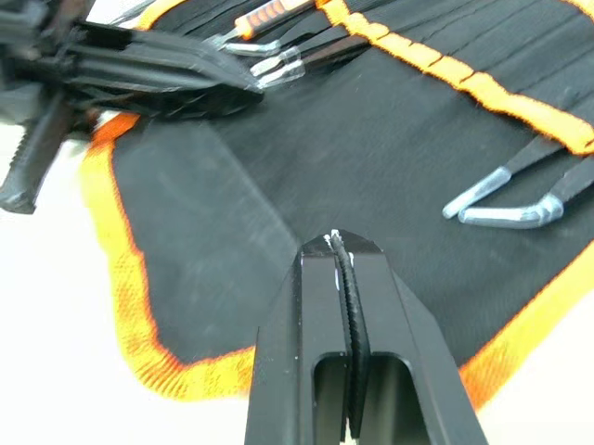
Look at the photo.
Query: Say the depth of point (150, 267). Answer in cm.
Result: 12.5 centimetres.
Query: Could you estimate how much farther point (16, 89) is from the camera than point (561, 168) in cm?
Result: 2.0 centimetres.
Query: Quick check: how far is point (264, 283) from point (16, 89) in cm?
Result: 11.7 centimetres.
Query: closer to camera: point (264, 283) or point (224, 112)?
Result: Point (264, 283).
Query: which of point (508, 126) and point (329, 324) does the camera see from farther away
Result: Point (508, 126).
